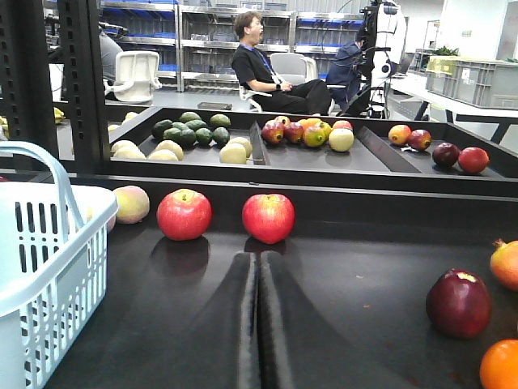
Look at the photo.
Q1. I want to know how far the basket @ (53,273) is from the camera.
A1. 14.8 inches.

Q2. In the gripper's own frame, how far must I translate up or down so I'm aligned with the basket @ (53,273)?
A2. 5.6 inches down.

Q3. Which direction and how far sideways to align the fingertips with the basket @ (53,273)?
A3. 7.4 inches to the left.

